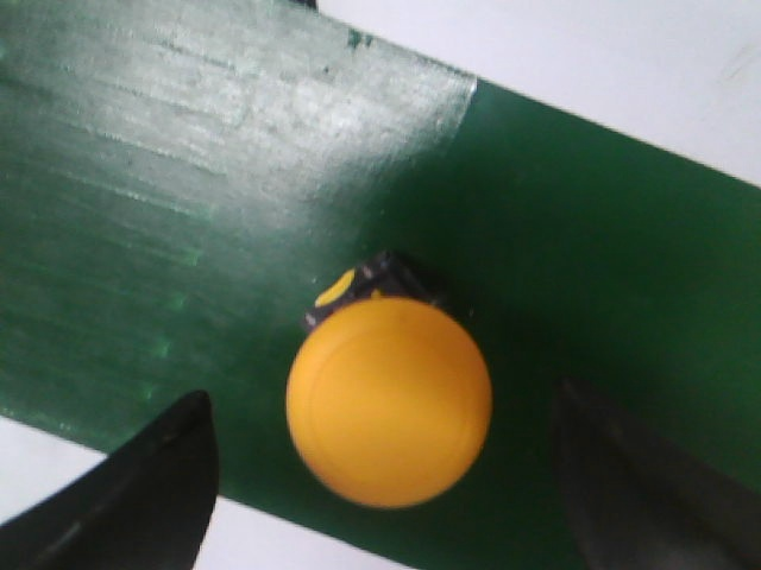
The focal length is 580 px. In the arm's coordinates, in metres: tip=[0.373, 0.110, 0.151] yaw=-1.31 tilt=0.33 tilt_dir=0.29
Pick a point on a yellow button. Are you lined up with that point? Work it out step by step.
Yellow button: pixel (389, 398)
Spot straight below the gripper: (387, 430)
Error right in the image ≈ 0.000 m
Error up in the image ≈ 0.009 m
Image right, in the arm's axes = (cos(yaw), sin(yaw)) = (cos(-1.31), sin(-1.31)) = (0.258, -0.966)
Image up, in the arm's axes = (-sin(yaw), cos(yaw)) = (0.966, 0.258)
Move = error right · image right + error up · image up = 0.000 · (0.258, -0.966) + 0.009 · (0.966, 0.258) = (0.009, 0.002) m
Goal = tip + move = (0.373, 0.110) + (0.009, 0.002) = (0.382, 0.112) m
Distance to move = √(0.009² + 0.002²) = 0.009 m
Lined up (within 0.02 m)? 0.009 < 0.02, so yes
